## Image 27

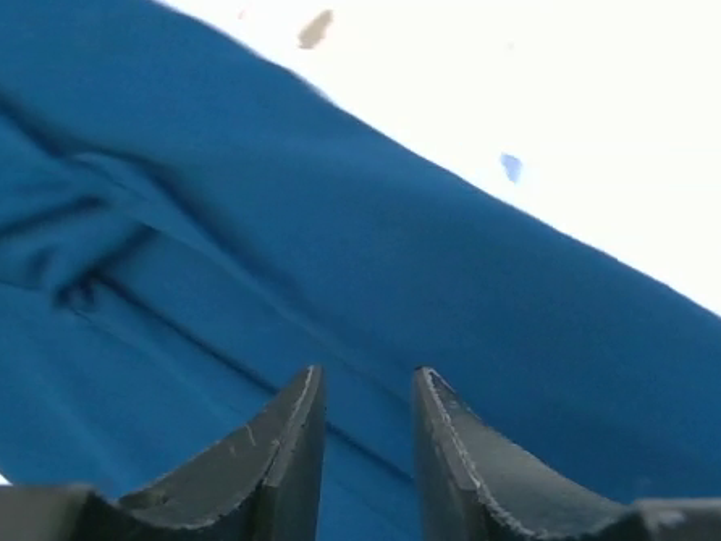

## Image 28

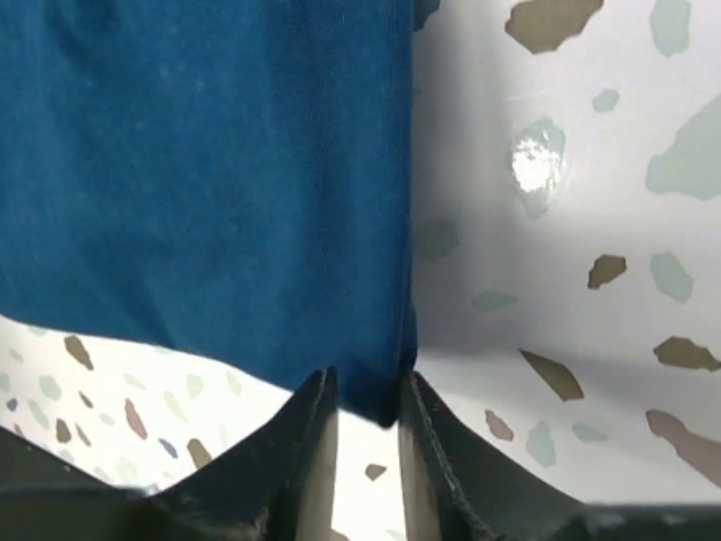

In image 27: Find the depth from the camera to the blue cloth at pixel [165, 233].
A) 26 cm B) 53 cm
A
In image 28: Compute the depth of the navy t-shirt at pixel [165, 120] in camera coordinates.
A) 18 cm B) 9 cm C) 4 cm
A
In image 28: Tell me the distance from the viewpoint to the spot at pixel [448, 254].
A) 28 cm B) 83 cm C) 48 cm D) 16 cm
D
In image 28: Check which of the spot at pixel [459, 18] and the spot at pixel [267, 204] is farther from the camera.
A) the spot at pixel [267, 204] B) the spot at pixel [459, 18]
A
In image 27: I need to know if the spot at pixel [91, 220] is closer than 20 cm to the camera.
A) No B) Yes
A
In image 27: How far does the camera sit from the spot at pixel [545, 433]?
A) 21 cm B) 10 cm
A
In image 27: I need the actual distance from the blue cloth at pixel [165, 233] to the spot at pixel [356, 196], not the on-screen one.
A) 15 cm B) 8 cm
B
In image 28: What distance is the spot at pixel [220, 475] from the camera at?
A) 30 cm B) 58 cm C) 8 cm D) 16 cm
C
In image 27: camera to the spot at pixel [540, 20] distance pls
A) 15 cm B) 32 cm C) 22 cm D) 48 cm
C
